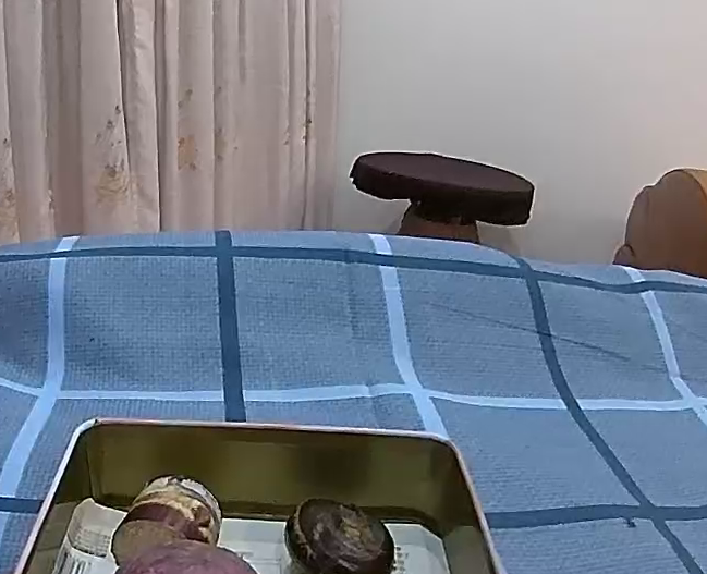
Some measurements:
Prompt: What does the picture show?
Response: A metal tin holding roundish purple-brown objects by a blue checked cloth, with pale curtains and a dark stool-like item behind.

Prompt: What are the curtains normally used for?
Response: Covering a window

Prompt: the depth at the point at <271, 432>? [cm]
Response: About 25.4 cm

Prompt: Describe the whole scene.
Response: An open metal tin with a few dark, roundish purple-brown objects and some printed paper inside sits in front of a blue checked cloth. Behind the cloth are a dark, round-topped item like a stool and part of a brown-orange rounded object. Pale curtains with a floral pattern hang on the left beside a plain light wall.

